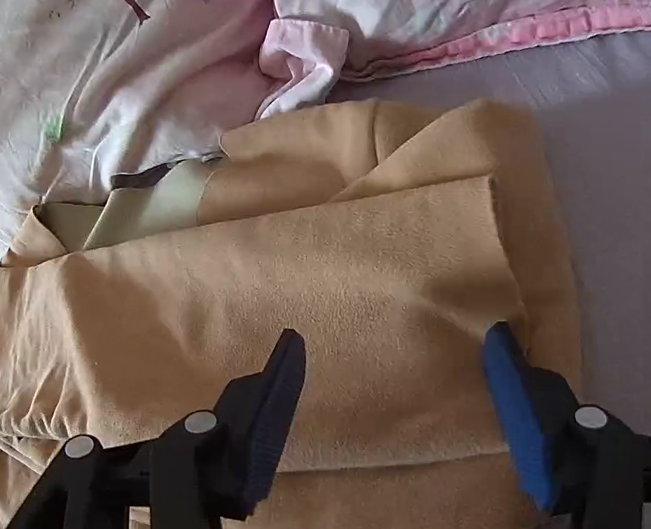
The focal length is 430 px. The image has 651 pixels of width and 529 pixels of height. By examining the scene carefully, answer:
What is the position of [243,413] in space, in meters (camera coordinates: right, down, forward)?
(-0.018, 0.031, 0.086)

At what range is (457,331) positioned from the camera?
0.386 feet

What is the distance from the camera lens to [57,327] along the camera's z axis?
0.220 metres

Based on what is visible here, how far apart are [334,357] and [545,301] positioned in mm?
66

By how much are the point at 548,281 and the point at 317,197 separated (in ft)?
0.342

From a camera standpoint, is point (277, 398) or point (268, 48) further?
point (268, 48)

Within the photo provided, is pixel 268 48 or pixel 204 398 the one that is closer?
pixel 204 398

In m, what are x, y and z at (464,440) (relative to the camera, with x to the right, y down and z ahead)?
(0.035, 0.047, 0.102)

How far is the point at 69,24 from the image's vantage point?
19.4 centimetres

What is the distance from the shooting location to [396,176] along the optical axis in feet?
0.505

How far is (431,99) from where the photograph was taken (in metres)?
0.205

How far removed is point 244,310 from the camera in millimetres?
159

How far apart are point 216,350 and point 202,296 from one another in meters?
0.025

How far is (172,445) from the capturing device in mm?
75

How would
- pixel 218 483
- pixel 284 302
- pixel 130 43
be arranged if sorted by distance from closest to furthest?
1. pixel 218 483
2. pixel 284 302
3. pixel 130 43

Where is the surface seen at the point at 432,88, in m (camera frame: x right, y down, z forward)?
(0.054, -0.092, 0.208)

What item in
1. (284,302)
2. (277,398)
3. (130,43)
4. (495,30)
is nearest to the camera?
(277,398)

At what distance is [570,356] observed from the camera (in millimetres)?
106

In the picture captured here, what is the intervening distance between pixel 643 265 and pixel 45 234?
0.369 meters

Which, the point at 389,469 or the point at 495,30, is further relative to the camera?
the point at 495,30

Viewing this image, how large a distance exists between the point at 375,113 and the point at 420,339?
11.2cm

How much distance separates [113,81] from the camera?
21.9cm
